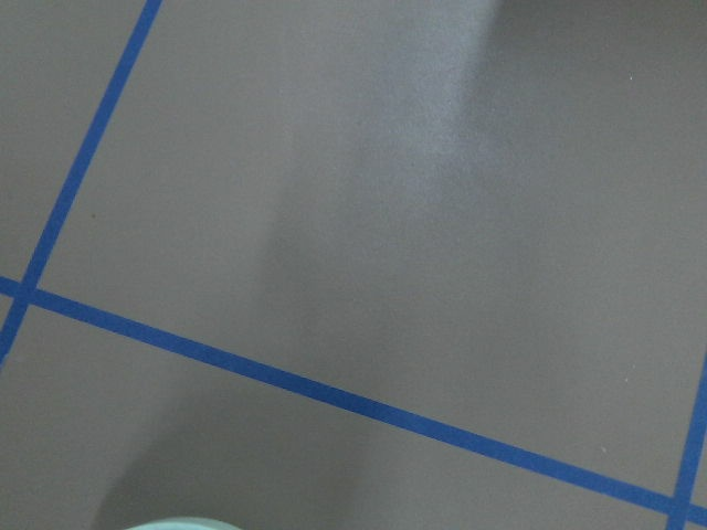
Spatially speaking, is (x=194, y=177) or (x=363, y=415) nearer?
(x=363, y=415)

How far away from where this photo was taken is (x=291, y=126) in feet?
1.064

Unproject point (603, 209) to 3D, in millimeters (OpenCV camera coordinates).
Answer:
(155, -33, 315)

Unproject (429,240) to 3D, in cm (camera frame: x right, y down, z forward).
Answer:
(4.6, -1.4, 31.3)

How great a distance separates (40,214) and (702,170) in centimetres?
41.5

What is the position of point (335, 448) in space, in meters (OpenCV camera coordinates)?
(-0.011, 0.108, 0.296)

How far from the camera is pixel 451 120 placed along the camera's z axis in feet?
1.063

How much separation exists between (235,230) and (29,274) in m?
0.129

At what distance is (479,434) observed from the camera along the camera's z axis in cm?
29.7

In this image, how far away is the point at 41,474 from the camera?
0.295m

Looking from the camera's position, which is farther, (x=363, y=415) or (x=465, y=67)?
(x=465, y=67)

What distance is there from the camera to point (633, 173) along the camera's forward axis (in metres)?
0.318

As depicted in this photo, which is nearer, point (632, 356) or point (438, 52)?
point (632, 356)

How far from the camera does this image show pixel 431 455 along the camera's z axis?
11.62 inches

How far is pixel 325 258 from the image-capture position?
312 millimetres

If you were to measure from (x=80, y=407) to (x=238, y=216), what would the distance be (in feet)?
0.479

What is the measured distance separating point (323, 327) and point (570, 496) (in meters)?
0.172

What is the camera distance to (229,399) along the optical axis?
30.0 centimetres

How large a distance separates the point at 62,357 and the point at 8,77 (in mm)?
186

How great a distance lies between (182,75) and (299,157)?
95mm

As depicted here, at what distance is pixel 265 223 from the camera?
1.035 ft
